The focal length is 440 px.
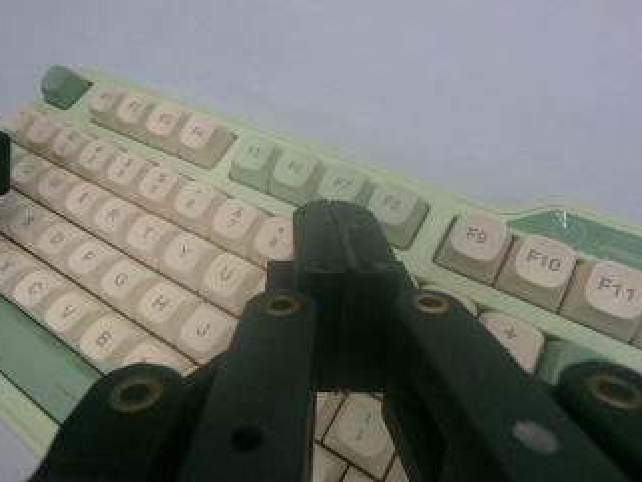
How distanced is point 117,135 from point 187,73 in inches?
3.49

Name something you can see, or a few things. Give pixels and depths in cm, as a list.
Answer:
- keyboard (175, 201): 16.0 cm

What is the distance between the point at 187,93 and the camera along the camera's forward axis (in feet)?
0.826

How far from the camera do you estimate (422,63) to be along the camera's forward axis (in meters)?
0.241

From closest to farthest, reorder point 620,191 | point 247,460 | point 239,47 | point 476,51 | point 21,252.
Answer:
1. point 247,460
2. point 21,252
3. point 620,191
4. point 476,51
5. point 239,47

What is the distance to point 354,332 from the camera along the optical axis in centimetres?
7.5

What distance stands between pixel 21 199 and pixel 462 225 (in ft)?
0.573

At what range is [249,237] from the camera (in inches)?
5.87

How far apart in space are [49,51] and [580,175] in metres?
0.337

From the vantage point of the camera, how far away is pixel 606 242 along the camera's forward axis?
0.447ft

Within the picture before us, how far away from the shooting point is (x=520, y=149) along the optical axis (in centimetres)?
20.1

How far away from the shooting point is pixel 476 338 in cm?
6.4

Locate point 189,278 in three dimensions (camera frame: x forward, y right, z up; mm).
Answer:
(147, -45, -13)

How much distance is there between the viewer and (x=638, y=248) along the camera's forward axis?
0.134 m

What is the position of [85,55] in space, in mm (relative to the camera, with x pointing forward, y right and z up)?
(287, -160, 126)

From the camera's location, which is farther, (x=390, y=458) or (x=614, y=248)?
(x=614, y=248)

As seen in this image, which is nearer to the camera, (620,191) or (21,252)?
(21,252)

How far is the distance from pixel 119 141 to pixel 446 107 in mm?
157
